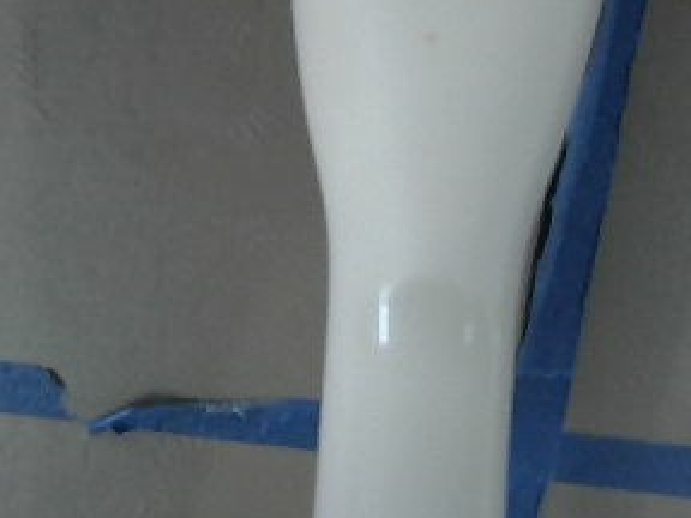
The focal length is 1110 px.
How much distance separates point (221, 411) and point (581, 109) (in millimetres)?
80

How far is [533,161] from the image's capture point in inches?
5.25

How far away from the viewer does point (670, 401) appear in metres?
0.196

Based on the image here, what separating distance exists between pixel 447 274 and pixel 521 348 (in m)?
0.068

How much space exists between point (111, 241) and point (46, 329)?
0.020m

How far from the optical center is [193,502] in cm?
20.1

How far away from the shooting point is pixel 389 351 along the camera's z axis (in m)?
0.129

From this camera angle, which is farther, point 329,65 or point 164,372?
point 164,372

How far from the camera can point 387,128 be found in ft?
0.417

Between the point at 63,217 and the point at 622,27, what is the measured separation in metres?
0.097

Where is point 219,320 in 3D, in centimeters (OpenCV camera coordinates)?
(-2.2, 1.1, 19.3)

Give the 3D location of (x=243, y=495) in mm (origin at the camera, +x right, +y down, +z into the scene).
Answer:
(-19, 43, 201)

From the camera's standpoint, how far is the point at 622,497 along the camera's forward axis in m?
0.201

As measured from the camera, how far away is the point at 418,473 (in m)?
0.127

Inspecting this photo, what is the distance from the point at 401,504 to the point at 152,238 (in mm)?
80

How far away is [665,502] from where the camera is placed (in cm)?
20.1

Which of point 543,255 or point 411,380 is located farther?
point 543,255

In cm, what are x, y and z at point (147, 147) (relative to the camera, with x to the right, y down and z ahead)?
(-3.3, -1.9, 18.5)

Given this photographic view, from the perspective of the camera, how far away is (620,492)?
7.91 inches

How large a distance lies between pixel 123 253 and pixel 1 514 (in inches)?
2.20

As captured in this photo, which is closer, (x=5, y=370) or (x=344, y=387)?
(x=344, y=387)
